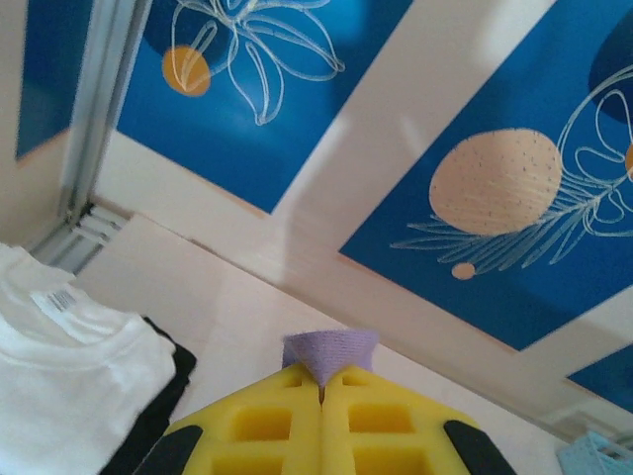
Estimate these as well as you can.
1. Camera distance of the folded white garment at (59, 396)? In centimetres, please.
Roughly 35.6cm.
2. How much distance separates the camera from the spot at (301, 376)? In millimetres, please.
83mm, roughly.
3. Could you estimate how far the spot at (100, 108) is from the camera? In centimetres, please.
50.2cm.
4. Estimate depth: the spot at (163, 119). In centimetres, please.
52.5cm or so.
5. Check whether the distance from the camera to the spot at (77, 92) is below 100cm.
Yes
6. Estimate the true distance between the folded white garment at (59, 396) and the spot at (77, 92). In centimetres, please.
That's roughly 34.5cm.
